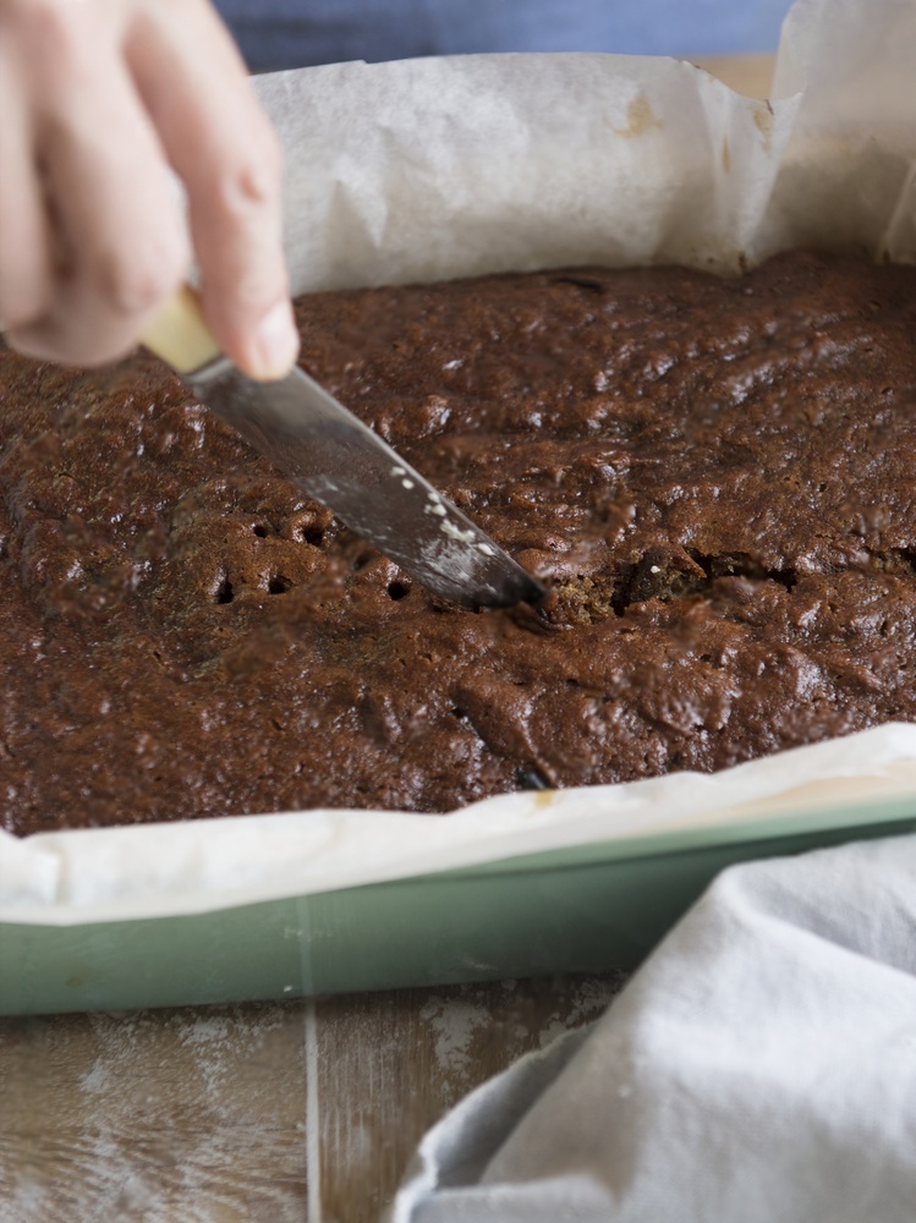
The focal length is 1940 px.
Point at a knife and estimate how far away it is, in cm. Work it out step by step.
Position in the image: (345, 465)
Edge pixels: (158, 318), (536, 601)
Size in pixels = √((536 - 158)² + (601 - 318)²) = 472 px
True size ≈ 10.5 cm
Distance = focal length · true size / size in pixels = 1940 · 10.5 / 472 = 43.2 cm
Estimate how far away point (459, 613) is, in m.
0.465
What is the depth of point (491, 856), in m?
0.394
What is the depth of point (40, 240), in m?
0.304
